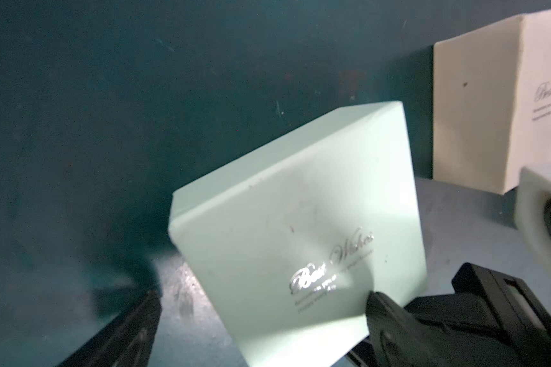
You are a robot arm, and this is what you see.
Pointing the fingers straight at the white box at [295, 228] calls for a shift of 11 mm to the right and 42 mm up.
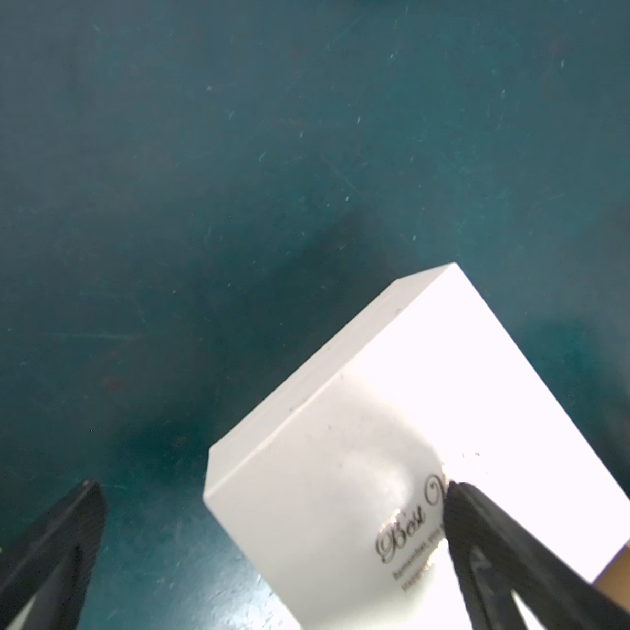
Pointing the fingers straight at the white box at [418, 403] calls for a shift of 37 mm to the right and 26 mm up.
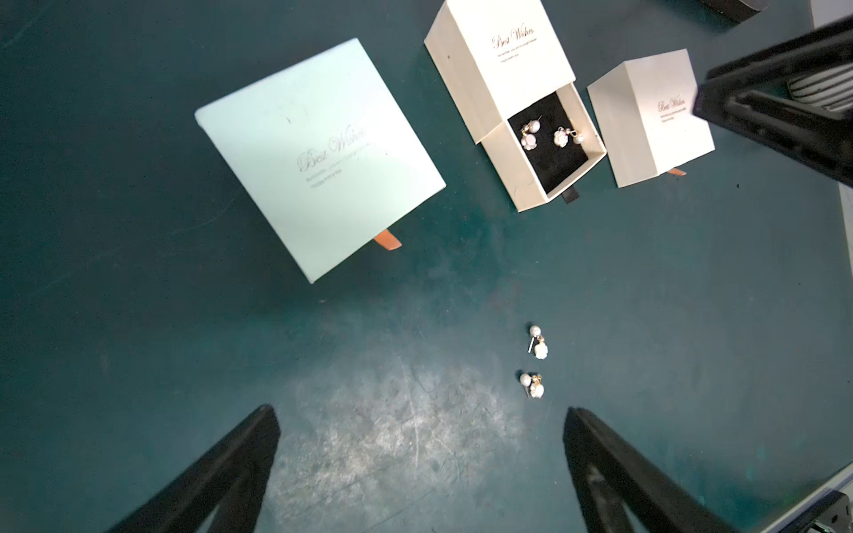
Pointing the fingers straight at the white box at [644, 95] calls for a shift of 182 mm to the right and 91 mm up.
